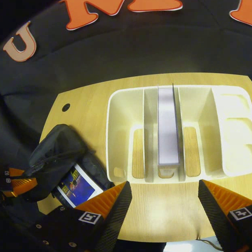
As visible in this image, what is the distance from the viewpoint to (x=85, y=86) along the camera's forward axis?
25.76 inches

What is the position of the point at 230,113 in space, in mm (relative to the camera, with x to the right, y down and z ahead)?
(213, -33, 202)

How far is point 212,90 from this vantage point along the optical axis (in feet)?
0.750

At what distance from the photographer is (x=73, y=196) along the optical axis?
354mm

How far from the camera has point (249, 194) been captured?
19.1 centimetres

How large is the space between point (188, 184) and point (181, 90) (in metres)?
0.272

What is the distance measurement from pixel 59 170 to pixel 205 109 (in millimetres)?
475

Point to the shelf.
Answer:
(183, 133)

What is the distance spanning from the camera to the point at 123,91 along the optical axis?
28.8 cm

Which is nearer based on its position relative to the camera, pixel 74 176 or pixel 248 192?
pixel 248 192

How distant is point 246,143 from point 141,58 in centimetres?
46.0

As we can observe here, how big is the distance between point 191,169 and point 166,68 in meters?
0.446

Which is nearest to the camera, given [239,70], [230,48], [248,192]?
[248,192]

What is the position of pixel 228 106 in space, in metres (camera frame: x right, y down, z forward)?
(0.212, -0.052, 0.209)

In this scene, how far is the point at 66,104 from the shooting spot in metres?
0.640

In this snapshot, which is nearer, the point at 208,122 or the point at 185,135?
the point at 208,122

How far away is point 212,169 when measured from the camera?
9.45 inches

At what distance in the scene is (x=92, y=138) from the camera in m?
0.465
